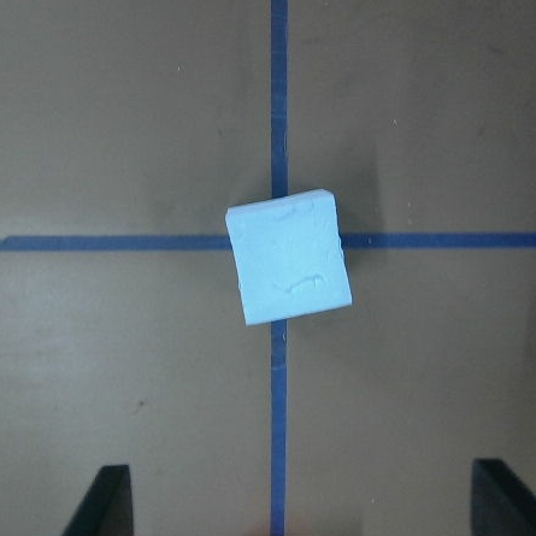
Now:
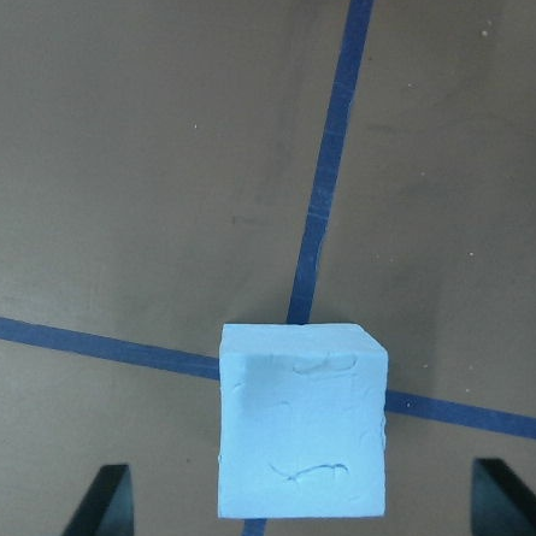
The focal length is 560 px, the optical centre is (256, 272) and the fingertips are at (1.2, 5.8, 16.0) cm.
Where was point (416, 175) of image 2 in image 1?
[344, 71]
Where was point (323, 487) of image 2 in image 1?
[309, 292]
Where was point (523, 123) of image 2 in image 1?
[415, 14]
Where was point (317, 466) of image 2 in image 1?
[303, 280]
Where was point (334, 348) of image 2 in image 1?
[299, 201]
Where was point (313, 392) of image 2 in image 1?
[290, 231]
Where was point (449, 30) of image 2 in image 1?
out of view
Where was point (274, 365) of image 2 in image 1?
[261, 219]
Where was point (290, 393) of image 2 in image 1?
[275, 235]
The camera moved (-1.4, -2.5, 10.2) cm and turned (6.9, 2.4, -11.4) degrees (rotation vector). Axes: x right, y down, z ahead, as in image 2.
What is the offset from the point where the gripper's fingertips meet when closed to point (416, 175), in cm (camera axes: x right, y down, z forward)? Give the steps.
Same point in image 1: (344, 71)
Lens distortion: small
Corrected for the turn = (344, 71) rotated by (-6.9, -2.4, 11.4) degrees = (348, 163)
Parallax in x = 348 - 416 = -68 px
Pixels from centre = 348 - 256 = 92 px
Depth = (focal length * move right - pixels from centre * move ahead) / parallax = (560 * (-1.4) - 92 * 10.2) / (-68) = (-784 - 938.4) / (-68) = -1722.4 / (-68) = 25.3 cm
Right of the camera = (x - centre x) * depth / focal length = (416 - 256) * 25.3 / 560 = 7.2 cm
Down from the camera = (y - centre y) * depth / focal length = (175 - 272) * 25.3 / 560 = -4.4 cm
From the fingertips = (right, down, depth) - fingertips = (7.2, -4.4, 25.3) - (1.2, 5.8, 16.0) = (6.0, -10.2, 9.3) cm
Between the fingers? no
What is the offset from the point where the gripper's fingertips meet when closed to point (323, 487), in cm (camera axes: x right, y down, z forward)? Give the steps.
Same point in image 1: (309, 292)
Lens distortion: small
Corrected for the turn = (309, 292) rotated by (-6.9, -2.4, 11.4) degrees = (274, 367)
Parallax in y = 367 - 487 = -120 px
Pixels from centre = 367 - 272 = 95 px
Depth = (focal length * move down - pixels from centre * move ahead) / parallax = (560 * (-2.5) - 95 * 10.2) / (-120) = (-1400 - 969) / (-120) = -2369 / (-120) = 19.7 cm
Right of the camera = (x - centre x) * depth / focal length = (323 - 256) * 19.7 / 560 = 2.4 cm
Down from the camera = (y - centre y) * depth / focal length = (487 - 272) * 19.7 / 560 = 7.6 cm
From the fingertips = (right, down, depth) - fingertips = (2.4, 7.6, 19.7) - (1.2, 5.8, 16.0) = (1.2, 1.8, 3.7) cm
Between the fingers? no
